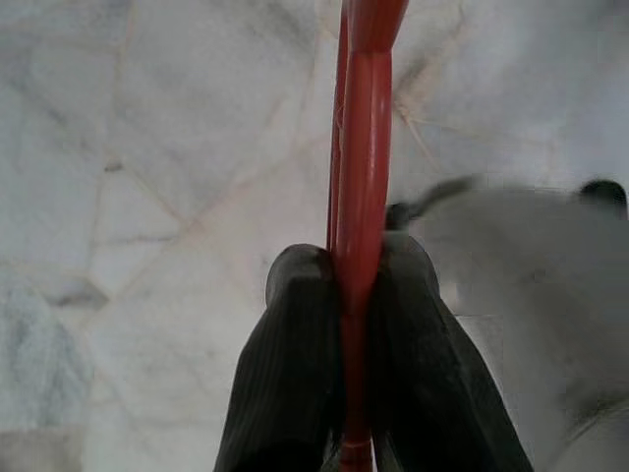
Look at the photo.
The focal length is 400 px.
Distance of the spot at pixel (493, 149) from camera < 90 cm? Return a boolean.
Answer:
true
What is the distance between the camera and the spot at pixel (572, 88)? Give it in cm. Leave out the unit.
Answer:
56.1
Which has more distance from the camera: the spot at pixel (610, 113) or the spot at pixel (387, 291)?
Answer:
spot at pixel (610, 113)
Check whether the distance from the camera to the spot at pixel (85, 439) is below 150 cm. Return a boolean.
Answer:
true
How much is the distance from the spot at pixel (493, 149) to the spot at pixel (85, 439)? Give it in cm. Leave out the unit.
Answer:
87.6
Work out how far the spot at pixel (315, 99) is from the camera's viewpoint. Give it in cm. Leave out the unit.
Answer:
60.2
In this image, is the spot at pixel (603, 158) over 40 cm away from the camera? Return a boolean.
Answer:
true
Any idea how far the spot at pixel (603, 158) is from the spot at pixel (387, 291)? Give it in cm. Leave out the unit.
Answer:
65.3
